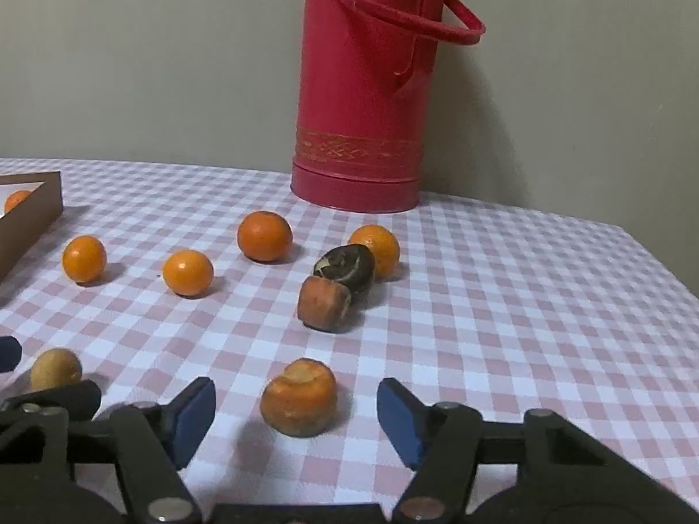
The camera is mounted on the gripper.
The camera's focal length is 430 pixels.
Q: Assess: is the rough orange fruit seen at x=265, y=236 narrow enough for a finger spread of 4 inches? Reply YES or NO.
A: YES
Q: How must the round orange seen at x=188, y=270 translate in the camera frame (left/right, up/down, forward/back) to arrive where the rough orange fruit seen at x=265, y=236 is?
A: 1.8 inches right, 1.0 inches up and 1.9 inches forward
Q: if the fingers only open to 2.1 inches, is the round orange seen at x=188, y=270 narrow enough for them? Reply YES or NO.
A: YES
